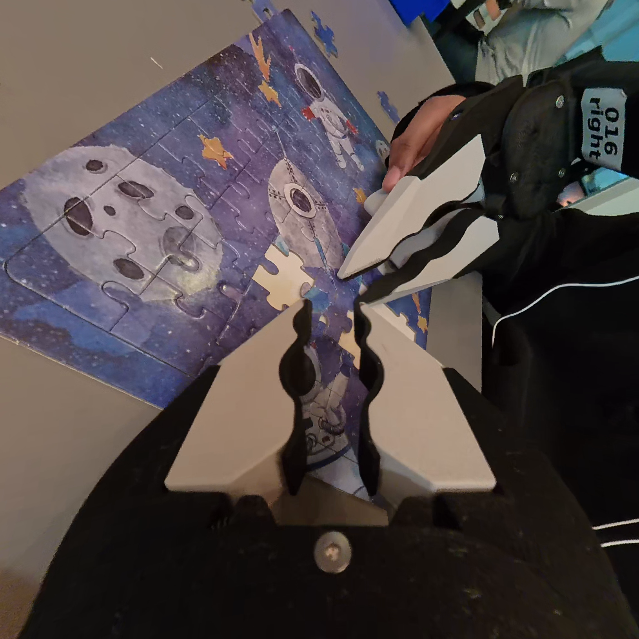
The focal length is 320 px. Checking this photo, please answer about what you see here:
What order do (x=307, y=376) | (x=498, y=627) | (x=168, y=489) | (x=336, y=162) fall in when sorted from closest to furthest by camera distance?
(x=498, y=627), (x=168, y=489), (x=307, y=376), (x=336, y=162)

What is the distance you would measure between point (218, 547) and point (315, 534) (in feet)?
0.05

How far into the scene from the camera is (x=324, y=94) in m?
0.26

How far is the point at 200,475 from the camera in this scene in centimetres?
6.5

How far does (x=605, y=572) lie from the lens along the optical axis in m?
0.05

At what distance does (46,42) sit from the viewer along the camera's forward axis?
12.9 cm

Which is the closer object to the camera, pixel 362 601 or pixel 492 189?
pixel 362 601

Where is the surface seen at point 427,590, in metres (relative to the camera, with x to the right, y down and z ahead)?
(0.016, 0.040, 0.043)

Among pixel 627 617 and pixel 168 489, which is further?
pixel 168 489

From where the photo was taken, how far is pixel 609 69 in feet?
0.52

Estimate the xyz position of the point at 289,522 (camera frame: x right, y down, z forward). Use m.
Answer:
(-0.012, 0.083, 0.125)

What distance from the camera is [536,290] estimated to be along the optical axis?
0.35m

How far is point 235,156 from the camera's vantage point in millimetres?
172

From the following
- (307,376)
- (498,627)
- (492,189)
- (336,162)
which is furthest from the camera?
(336,162)

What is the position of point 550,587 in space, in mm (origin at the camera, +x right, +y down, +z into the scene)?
(34, 40, 42)

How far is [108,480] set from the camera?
0.07m

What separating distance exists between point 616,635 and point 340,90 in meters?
0.33

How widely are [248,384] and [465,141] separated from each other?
0.16m

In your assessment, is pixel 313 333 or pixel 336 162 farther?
pixel 336 162

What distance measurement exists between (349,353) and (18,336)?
0.13 m

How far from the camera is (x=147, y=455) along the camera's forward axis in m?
0.07

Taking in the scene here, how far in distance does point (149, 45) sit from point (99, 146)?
70 millimetres
